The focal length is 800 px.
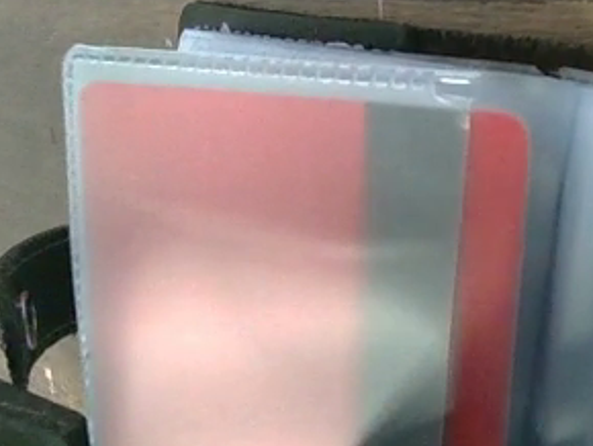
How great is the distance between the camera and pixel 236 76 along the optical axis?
0.091m

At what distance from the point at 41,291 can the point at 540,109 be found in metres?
0.097

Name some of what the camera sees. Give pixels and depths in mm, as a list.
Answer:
- red card (246, 342): 97 mm

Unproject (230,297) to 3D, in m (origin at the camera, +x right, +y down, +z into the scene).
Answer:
(-0.008, 0.009, 0.097)

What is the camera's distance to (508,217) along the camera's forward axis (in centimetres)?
8.0

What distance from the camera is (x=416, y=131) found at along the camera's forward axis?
0.082 meters

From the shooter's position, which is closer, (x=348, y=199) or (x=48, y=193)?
(x=348, y=199)

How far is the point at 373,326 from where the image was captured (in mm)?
89

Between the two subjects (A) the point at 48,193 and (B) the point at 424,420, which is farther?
(A) the point at 48,193

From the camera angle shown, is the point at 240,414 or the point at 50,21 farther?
the point at 50,21

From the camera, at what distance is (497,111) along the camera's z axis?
0.258 ft

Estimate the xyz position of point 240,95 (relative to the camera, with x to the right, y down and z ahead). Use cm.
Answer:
(-0.6, -1.4, 9.1)

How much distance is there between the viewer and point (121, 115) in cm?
9.8

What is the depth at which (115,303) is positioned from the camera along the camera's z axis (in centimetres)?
10.5

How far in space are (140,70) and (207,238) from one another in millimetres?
21

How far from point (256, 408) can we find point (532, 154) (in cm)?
4.6

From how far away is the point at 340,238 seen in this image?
0.290ft
